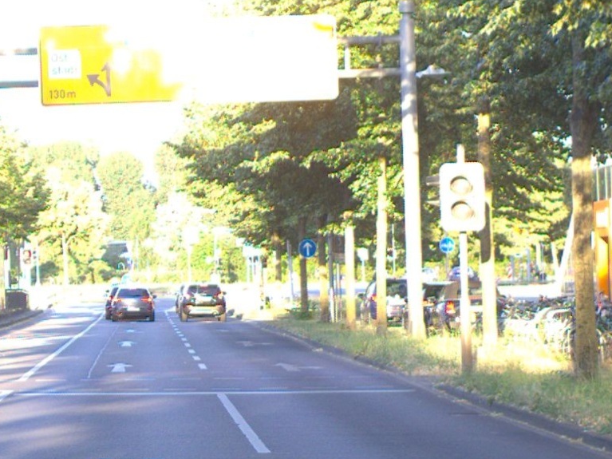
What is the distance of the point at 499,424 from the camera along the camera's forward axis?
28.2m

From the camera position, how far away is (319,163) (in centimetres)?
7653

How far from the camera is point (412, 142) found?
211 feet

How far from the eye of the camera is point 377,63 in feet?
211

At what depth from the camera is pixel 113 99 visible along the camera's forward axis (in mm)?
58671

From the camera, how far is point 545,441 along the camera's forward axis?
2534cm

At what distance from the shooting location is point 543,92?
4316 cm

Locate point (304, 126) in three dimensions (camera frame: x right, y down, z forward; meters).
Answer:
(-0.04, -2.42, 65.11)

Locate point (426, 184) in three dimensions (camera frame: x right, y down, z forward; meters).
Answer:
(2.83, -1.04, 64.62)

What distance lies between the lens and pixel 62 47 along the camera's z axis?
58164 mm

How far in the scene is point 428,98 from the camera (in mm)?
64111
